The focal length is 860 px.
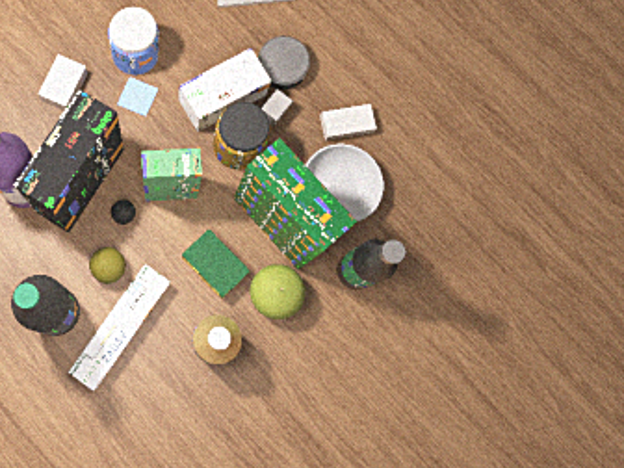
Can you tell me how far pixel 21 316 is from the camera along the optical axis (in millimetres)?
1101

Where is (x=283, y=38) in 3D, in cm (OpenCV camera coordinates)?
(-4.6, -32.0, 140.4)

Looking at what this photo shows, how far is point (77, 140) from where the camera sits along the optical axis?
1.141 m

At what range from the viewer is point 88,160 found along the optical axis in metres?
1.161

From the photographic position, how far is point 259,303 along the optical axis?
51.52 inches

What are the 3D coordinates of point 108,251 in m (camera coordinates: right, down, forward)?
(-0.308, 0.029, 1.290)

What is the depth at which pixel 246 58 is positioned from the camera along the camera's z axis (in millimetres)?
1345

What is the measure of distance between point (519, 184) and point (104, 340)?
0.705m

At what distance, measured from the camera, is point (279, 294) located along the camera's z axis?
1.297 metres

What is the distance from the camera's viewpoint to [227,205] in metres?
1.382

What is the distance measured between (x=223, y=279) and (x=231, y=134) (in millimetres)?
224

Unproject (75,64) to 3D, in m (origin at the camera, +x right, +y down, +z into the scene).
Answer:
(-0.379, -0.273, 1.336)

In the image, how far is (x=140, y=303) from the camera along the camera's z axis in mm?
1300

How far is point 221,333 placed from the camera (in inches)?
47.59
